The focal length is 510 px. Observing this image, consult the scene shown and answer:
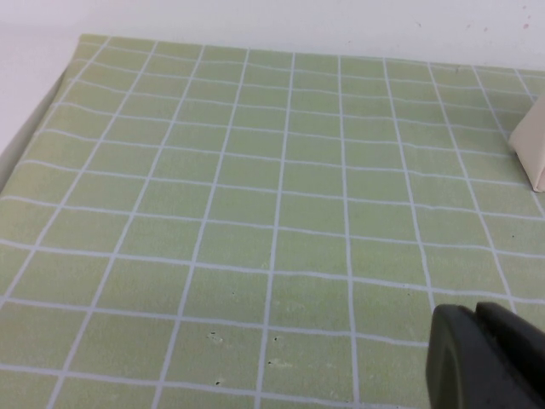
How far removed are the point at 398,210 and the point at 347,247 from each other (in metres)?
0.06

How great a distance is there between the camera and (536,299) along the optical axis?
320 millimetres

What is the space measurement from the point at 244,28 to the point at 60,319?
397 mm

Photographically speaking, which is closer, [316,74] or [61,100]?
[61,100]

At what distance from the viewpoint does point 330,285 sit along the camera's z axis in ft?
1.05

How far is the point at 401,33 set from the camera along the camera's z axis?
0.57 metres

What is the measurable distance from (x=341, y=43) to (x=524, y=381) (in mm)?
544

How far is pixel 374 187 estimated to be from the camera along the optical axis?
0.40 meters

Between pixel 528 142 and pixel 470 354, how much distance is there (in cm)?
37.7

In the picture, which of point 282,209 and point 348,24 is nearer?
point 282,209

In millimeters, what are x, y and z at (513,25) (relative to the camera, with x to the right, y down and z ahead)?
(264, -201, 559)

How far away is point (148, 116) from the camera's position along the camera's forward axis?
46.1cm

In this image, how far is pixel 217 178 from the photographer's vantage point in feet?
1.30

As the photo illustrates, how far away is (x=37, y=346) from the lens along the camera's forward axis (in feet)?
0.91

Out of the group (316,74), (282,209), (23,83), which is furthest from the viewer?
(316,74)

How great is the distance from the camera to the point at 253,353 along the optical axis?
0.916ft

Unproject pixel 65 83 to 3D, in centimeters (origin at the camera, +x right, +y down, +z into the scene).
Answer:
(-19.6, -12.3, 49.8)

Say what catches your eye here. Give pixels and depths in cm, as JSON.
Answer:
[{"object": "pencil case", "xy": [533, 153], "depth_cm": 40.5}]
